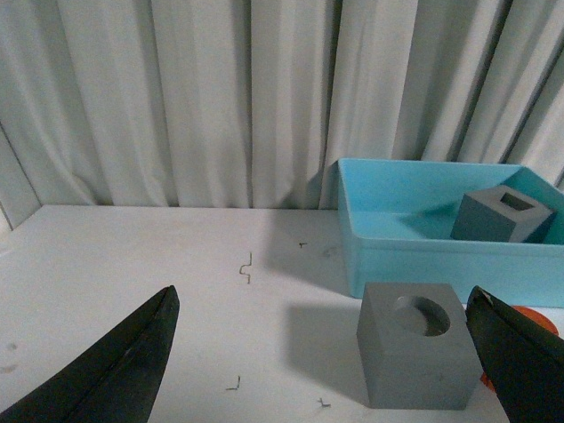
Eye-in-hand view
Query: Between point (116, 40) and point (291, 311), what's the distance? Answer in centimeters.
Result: Approximately 43.7 cm
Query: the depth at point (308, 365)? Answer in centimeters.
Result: Approximately 37.8 cm
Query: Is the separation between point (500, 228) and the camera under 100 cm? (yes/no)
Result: Yes
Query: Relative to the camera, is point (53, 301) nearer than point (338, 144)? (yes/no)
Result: Yes
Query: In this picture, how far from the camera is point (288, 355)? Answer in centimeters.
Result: Approximately 38.9 cm
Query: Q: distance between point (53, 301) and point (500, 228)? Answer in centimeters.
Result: Approximately 61.1 cm
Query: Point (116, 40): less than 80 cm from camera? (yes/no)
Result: Yes
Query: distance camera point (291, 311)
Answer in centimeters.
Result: Approximately 44.5 cm
